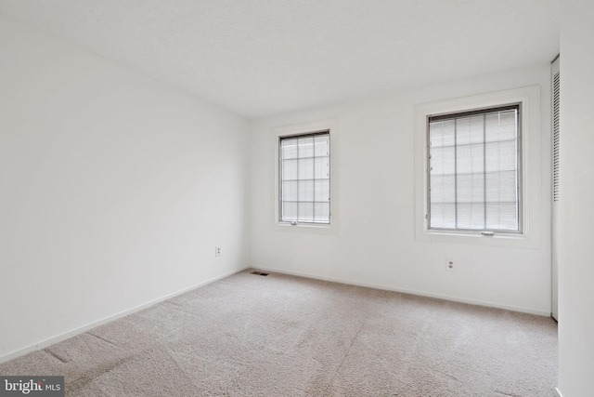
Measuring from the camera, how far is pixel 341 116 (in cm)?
364

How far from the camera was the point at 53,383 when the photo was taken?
1652mm

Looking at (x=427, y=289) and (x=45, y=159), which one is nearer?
(x=45, y=159)

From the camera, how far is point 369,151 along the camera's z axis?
3.43 m

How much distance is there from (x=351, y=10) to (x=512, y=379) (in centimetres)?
271

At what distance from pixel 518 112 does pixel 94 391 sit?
4.30 metres

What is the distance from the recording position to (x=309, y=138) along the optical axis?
4.02 meters

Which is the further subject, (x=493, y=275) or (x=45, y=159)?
(x=493, y=275)

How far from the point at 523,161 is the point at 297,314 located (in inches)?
110

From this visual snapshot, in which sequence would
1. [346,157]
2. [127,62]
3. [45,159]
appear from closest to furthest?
[45,159] < [127,62] < [346,157]

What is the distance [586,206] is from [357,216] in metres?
2.37

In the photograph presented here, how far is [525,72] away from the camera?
267cm

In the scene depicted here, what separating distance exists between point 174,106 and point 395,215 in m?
3.00

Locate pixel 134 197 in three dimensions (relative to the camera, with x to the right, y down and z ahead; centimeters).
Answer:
(-168, -1, 271)

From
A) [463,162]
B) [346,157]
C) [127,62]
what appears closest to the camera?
[127,62]

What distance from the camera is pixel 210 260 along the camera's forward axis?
3.63m

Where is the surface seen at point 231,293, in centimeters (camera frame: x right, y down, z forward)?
(-80, 116, 321)

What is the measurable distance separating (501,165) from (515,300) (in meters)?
1.43

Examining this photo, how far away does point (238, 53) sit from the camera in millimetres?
2422

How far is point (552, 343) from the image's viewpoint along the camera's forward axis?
2.11 m

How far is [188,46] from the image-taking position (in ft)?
7.59

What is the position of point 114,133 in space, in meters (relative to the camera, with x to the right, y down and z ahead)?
(-1.76, -0.63, 2.53)
